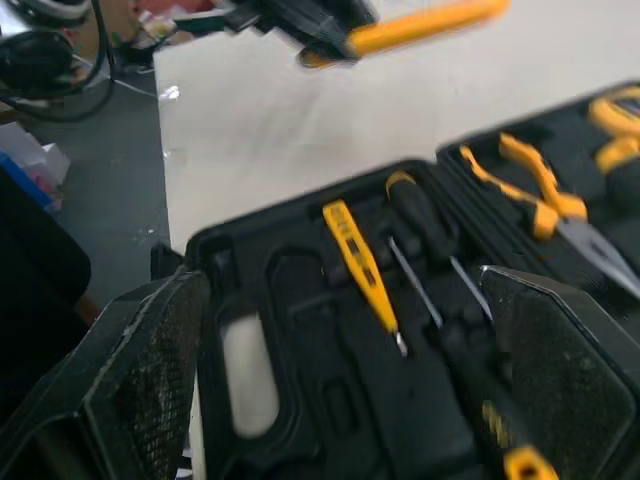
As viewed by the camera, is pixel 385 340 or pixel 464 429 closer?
pixel 464 429

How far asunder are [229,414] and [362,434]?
0.222 feet

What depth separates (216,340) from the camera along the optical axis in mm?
229

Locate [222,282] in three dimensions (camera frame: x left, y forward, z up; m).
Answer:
(0.066, 0.275, -0.030)

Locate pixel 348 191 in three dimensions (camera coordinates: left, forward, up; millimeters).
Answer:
(-24, 301, 37)

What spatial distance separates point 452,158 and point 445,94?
5.62 inches

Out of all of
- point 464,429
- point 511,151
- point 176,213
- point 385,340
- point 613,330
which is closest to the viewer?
point 613,330

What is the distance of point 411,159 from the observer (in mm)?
302

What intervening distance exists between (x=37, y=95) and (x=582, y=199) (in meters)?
0.431

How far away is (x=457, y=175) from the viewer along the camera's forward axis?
11.11 inches

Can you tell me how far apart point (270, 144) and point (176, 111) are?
0.170 m

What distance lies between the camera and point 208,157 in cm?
40.8

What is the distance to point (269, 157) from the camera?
0.387m

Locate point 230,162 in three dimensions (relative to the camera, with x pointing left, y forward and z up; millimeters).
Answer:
(86, 393, 77)

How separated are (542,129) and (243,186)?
9.88 inches

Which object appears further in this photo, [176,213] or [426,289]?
[176,213]

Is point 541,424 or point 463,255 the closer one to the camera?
point 541,424

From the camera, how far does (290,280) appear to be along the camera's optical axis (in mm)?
266

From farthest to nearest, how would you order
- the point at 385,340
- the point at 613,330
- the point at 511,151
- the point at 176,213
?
the point at 176,213 > the point at 511,151 > the point at 385,340 > the point at 613,330

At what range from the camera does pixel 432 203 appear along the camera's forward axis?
272 mm

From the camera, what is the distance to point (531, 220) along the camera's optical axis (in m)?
0.244

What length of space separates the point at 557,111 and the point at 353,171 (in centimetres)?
16.8

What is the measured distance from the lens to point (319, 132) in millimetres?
399
